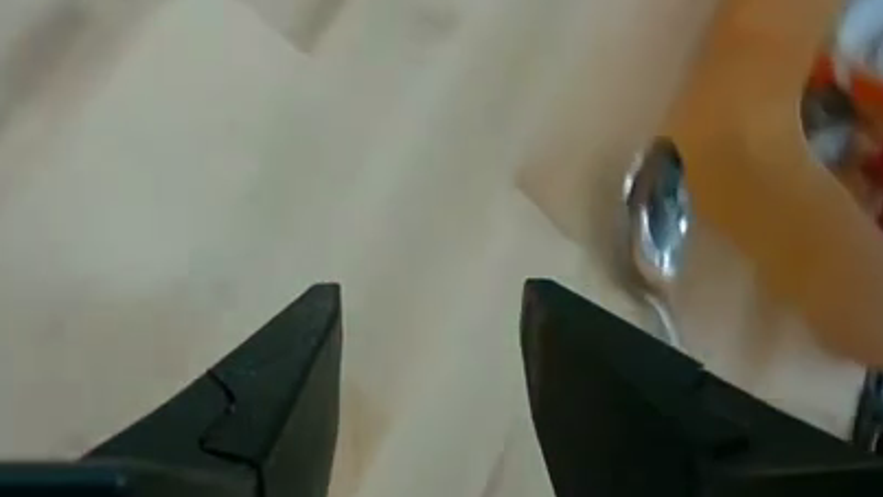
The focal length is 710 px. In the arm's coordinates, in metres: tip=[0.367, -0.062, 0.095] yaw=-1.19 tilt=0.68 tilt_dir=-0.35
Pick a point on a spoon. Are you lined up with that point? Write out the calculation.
Spoon: pixel (654, 215)
Going straight down, the gripper lands at: (229, 298)
Gap right in the picture ≈ 0.162 m
Gap up in the picture ≈ 0.030 m
Picture right, in the arm's axes = (cos(yaw), sin(yaw)) = (cos(-1.19), sin(-1.19)) = (0.372, -0.928)
Picture up, in the arm's axes = (-sin(yaw), cos(yaw)) = (0.928, 0.372)
Move = gap right × picture right + gap up × picture up = 0.162 × (0.372, -0.928) + 0.030 × (0.928, 0.372) = (0.088, -0.139) m
Target = tip + move = (0.367, -0.062) + (0.088, -0.139) = (0.455, -0.201) m
Distance to move = √(0.088² + (-0.139)²) = 0.165 m
Lined up (within 0.02 m)? 0.165 ≥ 0.02, so no
